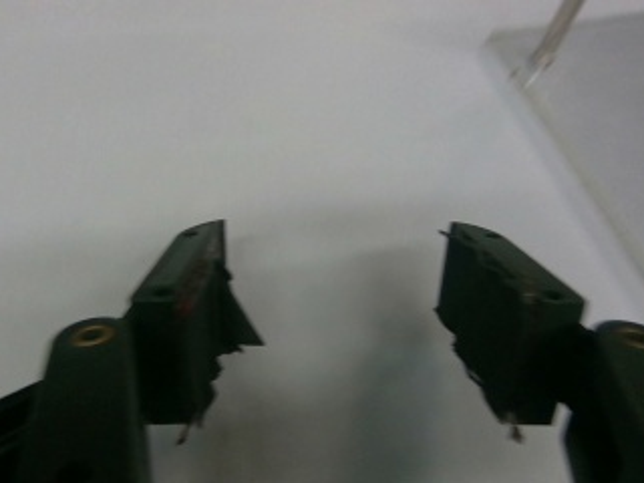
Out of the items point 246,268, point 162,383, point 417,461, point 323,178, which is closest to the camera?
point 162,383

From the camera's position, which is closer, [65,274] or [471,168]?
[65,274]

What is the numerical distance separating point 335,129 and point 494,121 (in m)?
0.066

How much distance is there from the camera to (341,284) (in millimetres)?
144

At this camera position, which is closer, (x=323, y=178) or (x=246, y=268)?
(x=246, y=268)

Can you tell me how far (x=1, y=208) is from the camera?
0.485 feet

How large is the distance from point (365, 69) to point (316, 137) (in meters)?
0.046

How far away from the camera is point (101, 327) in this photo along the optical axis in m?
0.066

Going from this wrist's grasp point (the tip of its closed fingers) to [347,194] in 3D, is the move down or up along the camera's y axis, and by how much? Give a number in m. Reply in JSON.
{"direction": "up", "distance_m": 0.025}

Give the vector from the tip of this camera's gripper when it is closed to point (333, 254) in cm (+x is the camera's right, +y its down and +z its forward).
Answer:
(0.1, -0.3, 3.6)

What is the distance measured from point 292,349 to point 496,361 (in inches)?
2.61

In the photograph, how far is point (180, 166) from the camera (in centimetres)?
16.3

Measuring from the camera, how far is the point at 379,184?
16.5cm

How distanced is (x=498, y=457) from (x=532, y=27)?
0.644ft

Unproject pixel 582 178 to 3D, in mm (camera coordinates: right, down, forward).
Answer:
(98, -24, 170)

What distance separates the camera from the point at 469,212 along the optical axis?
0.162 m

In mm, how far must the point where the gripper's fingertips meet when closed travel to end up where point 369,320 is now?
33

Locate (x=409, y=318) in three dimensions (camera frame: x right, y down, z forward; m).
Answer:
(0.027, 0.025, 0.140)

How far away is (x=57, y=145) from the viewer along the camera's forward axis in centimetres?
16.3

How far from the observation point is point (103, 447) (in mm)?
47

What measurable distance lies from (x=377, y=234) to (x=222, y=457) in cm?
8.6

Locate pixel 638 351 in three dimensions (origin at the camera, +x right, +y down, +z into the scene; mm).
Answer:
(47, 16, 67)

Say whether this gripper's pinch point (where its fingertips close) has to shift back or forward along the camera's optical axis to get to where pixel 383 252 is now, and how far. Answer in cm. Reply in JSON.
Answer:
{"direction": "forward", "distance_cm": 3.8}

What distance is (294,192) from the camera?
0.528 feet

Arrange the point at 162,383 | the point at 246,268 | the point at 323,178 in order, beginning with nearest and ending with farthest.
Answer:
the point at 162,383, the point at 246,268, the point at 323,178

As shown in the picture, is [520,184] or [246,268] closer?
[246,268]
